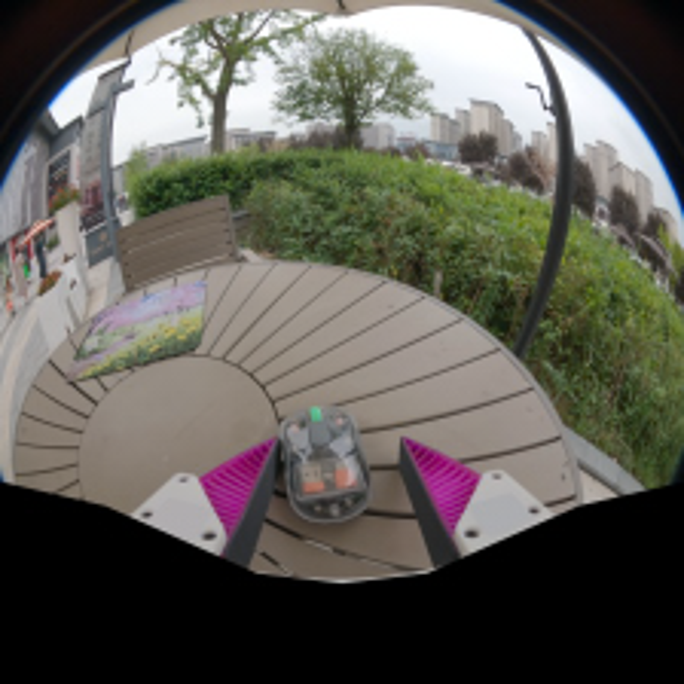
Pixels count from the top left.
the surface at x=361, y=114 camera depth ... 4.69 m.
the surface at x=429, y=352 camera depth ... 0.31 m.
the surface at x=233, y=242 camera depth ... 0.94 m.
